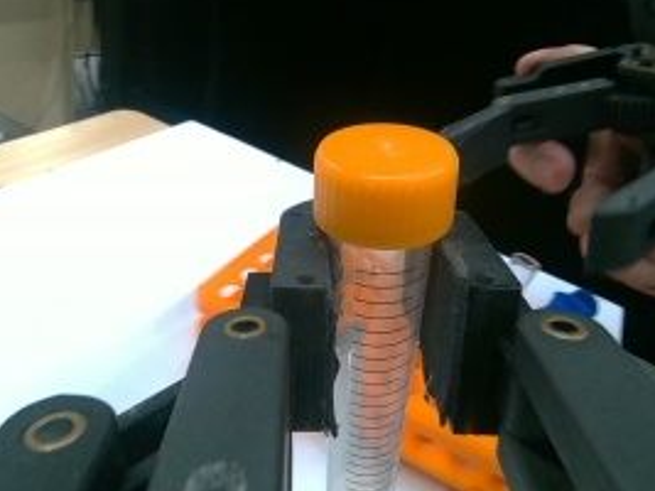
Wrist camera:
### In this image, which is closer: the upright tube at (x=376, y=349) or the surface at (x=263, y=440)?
surface at (x=263, y=440)

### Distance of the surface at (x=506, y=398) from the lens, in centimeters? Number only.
7.8

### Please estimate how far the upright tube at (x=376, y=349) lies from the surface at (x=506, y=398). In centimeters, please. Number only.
2.5

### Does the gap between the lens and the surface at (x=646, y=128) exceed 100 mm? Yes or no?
Yes.

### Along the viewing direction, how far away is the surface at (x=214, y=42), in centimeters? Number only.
135.4

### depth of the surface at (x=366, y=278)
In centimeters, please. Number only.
9.0

